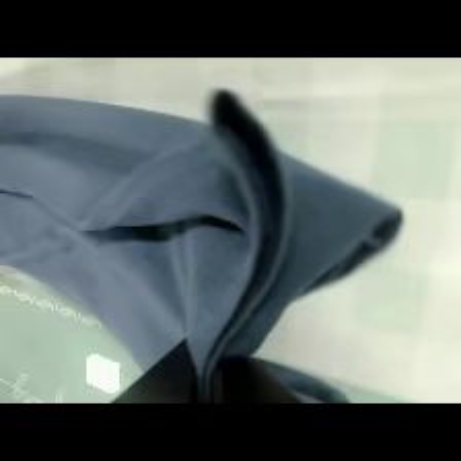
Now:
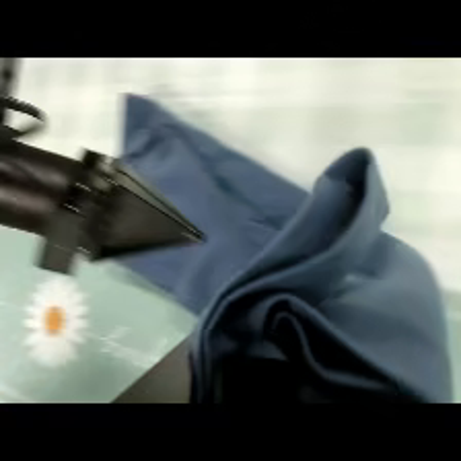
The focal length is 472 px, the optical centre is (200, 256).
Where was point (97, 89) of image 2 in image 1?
out of view
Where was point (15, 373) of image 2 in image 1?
out of view
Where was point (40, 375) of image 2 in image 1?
out of view
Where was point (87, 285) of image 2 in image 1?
out of view
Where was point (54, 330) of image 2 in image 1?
out of view
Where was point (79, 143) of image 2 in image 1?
out of view
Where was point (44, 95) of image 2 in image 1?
out of view
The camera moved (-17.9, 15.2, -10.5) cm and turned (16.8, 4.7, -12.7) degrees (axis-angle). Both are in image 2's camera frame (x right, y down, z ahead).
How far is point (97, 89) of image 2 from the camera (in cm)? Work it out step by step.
In image 1: out of view, so can't triangulate
Estimated depth ≈ 64.8 cm
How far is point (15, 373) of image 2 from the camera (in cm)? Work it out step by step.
In image 1: out of view, so can't triangulate
Estimated depth ≈ 66.6 cm
